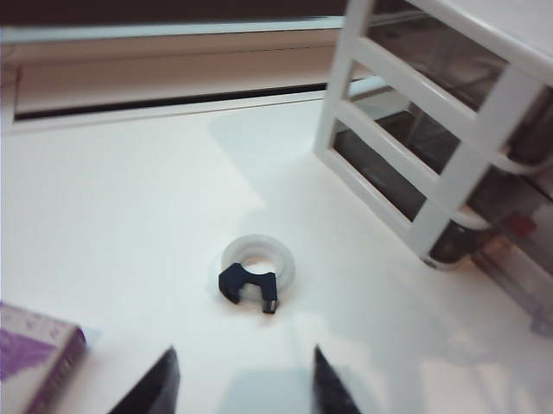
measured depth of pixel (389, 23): 10.1 in
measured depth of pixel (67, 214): 11.2 in
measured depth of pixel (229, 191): 12.6 in
